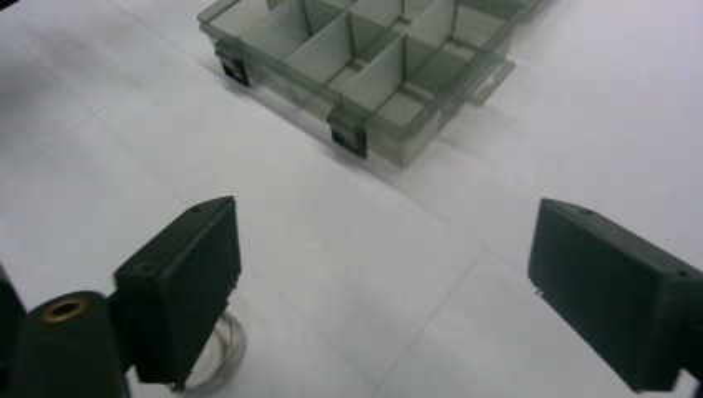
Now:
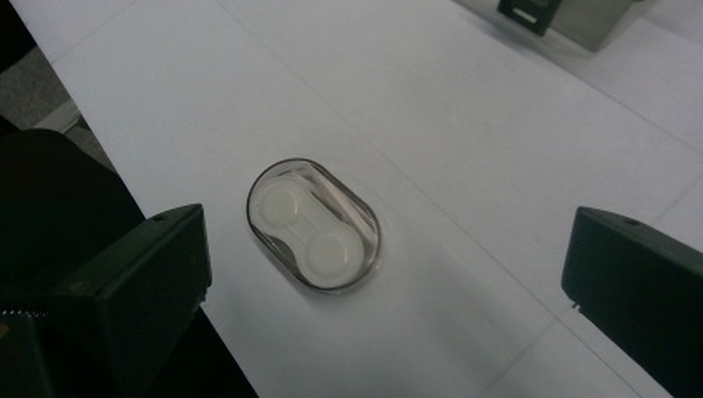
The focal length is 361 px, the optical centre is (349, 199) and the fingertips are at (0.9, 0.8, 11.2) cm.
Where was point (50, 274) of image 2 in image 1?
out of view
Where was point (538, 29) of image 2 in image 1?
[359, 152]
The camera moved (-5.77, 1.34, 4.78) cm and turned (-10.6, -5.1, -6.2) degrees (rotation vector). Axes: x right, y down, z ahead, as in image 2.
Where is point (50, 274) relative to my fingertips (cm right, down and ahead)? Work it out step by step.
In image 1: out of view, so can't triangulate
Estimated depth: about 17.5 cm
Right of the camera: about -14.7 cm
Down from the camera: about 3.7 cm
From the fingertips = (right, down, depth) - fingertips = (-14.7, 3.7, 17.5) - (0.9, 0.8, 11.2) = (-15.6, 2.9, 6.3) cm
Between the fingers? no
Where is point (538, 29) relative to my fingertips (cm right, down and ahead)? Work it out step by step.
In image 1: (359, 152)
Lens distortion: small
With the camera's turn undone = (359, 152) rotated by (10.6, 5.1, 6.2) degrees = (402, 84)
Disparity in x = 402 - 538 = -136 px
Pixels from centre = 402 - 349 = 53 px
Depth = (focal length * move right - pixels from centre * move ahead) / disparity = (361 * (-5.77) - 53 * 4.78) / (-136) = (-2082.97 - 253.34) / (-136) = -2336.31 / (-136) = 17.2 cm
Right of the camera: about 9.1 cm
Down from the camera: about -8.2 cm
From the fingertips = (right, down, depth) - fingertips = (9.1, -8.2, 17.2) - (0.9, 0.8, 11.2) = (8.2, -9.0, 6.0) cm
Between the fingers? no
